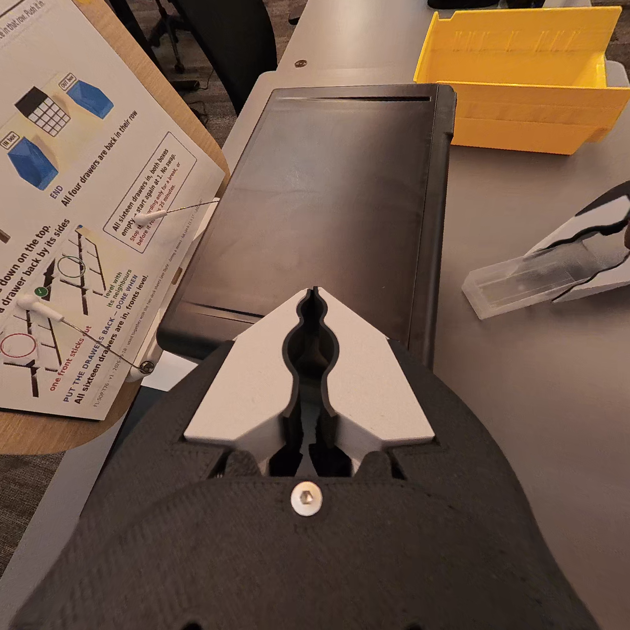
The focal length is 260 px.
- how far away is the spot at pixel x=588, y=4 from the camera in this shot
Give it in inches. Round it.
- 26 in.
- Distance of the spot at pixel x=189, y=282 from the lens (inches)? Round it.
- 7 in.
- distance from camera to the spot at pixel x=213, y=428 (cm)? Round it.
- 7 cm.
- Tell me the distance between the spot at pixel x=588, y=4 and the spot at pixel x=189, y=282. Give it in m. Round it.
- 1.16 m.
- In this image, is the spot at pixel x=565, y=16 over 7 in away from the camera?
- Yes.
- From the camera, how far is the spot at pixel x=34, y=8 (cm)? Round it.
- 18 cm.
